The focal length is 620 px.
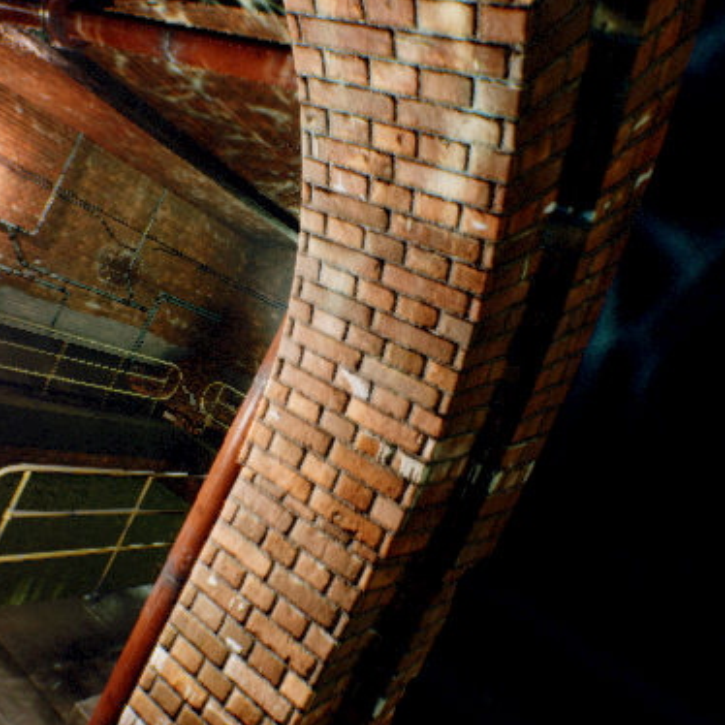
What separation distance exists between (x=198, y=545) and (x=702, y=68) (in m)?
2.58

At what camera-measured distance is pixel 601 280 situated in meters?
2.16

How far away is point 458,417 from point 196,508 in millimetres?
1439

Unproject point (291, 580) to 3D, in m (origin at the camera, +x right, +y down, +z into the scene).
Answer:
(-0.26, 0.79, 2.20)

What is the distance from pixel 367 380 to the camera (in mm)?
2105

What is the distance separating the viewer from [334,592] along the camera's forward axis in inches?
83.9

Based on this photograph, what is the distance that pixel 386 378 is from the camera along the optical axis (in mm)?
2065

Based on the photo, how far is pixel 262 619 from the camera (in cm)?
222

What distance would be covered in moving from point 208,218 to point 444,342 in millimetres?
13328

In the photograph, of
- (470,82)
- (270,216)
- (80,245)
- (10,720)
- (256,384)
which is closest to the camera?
(470,82)

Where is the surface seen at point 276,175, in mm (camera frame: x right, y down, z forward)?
(-1070, -2249, 7481)

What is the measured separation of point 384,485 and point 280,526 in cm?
46

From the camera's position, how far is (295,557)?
2.22 metres

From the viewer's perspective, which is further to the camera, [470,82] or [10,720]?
[10,720]

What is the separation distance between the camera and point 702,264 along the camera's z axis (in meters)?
2.08

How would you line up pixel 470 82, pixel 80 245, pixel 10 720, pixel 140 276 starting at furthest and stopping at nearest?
pixel 140 276 → pixel 80 245 → pixel 10 720 → pixel 470 82

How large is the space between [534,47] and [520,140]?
0.21 meters

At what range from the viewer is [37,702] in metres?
3.62

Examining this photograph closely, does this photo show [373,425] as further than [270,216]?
No

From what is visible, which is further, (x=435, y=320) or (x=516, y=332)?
(x=516, y=332)

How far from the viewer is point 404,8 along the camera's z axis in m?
1.48

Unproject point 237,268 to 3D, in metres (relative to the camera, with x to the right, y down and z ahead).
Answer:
(-3.26, -2.39, 15.75)

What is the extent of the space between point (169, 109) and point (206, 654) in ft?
18.6
